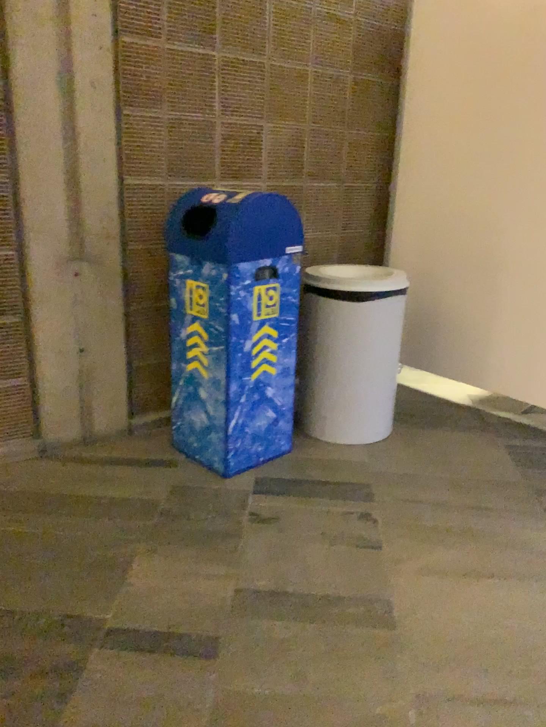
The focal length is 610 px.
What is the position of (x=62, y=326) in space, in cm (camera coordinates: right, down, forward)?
(-81, -11, 236)

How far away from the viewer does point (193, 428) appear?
96.3 inches

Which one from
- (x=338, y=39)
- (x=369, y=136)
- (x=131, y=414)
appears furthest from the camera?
(x=369, y=136)

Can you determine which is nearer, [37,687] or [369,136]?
[37,687]

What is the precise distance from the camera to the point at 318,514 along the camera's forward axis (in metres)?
2.14

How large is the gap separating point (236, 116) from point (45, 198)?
0.91m

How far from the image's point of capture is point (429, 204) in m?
3.04

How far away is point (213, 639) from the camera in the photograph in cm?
154

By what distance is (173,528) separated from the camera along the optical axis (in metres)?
2.01

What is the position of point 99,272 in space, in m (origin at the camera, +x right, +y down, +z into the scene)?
(-0.68, -0.33, 2.38)

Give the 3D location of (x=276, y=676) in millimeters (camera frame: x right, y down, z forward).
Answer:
(9, 761, 1440)

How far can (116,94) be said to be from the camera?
2264mm

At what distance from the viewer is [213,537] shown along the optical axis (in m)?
1.98

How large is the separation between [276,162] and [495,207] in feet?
3.36

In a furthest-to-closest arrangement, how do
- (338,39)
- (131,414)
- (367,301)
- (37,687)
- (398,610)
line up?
(338,39)
(131,414)
(367,301)
(398,610)
(37,687)

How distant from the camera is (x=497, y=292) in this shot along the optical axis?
2.82m

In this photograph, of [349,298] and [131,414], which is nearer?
[349,298]

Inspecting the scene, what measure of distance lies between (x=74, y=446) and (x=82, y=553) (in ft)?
2.43

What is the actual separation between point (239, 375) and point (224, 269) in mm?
394

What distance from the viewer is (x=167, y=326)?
257 centimetres

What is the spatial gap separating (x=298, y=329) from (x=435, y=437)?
81cm

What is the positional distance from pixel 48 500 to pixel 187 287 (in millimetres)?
916

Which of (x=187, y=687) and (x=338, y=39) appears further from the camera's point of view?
(x=338, y=39)
